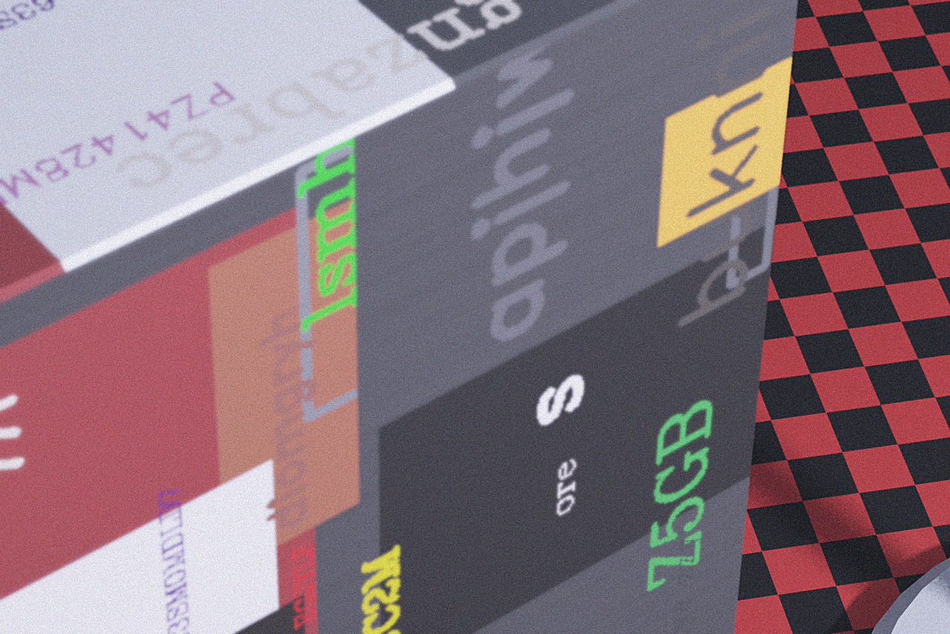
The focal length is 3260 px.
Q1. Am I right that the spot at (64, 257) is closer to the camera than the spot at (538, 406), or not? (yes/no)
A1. Yes

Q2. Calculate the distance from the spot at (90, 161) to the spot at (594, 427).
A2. 8.8 cm

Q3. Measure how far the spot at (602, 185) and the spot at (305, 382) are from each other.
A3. 4.2 cm

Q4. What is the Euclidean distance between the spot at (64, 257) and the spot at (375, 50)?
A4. 4.5 cm

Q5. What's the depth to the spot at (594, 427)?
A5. 39.7 cm

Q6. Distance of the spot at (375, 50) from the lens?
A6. 34.8 cm

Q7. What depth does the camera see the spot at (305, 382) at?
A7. 35.6 cm

